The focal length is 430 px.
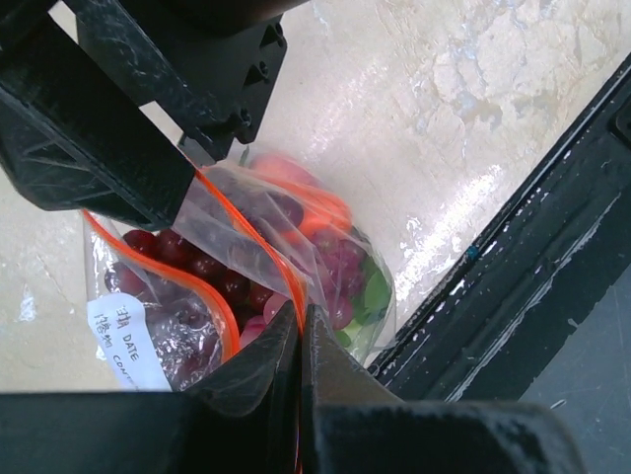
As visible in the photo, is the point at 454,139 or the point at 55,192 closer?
the point at 55,192

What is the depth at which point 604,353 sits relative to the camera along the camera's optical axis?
0.382m

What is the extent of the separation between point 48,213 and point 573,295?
45.8cm

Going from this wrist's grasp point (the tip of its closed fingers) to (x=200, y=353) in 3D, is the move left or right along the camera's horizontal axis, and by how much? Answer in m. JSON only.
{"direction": "left", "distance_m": 0.051}

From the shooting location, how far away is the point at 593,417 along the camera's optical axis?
0.381 m

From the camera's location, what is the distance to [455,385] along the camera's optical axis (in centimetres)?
37.2

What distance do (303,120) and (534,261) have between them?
0.242 m

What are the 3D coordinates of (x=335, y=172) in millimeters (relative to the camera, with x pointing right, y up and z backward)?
(18, 56, -369)

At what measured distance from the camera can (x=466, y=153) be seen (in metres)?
0.378

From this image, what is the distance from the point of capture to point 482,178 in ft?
1.246

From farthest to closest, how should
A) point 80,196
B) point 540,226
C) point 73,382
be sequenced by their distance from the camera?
point 540,226, point 73,382, point 80,196

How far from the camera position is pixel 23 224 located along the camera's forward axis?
34.8cm

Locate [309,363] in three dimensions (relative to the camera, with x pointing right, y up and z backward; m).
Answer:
(-0.001, -0.027, -0.090)

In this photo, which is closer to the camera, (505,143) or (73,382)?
(73,382)

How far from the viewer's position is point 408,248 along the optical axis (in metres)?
0.375

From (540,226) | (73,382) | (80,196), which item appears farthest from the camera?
(540,226)

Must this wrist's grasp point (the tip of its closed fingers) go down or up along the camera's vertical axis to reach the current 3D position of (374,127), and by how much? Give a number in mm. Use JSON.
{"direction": "up", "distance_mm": 120}

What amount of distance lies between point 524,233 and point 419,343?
137mm

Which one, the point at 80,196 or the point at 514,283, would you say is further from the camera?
the point at 514,283

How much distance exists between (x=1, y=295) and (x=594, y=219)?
1.688 feet

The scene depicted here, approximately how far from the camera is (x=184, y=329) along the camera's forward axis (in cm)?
20.5

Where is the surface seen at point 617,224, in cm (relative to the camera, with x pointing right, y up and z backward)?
(27.8, 1.1, -38.2)

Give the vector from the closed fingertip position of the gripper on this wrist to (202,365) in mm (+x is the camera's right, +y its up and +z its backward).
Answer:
(-50, -36, -56)

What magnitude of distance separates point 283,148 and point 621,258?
1.064 ft

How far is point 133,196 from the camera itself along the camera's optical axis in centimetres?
13.0

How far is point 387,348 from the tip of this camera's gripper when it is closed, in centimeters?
24.5

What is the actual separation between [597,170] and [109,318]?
41.3 cm
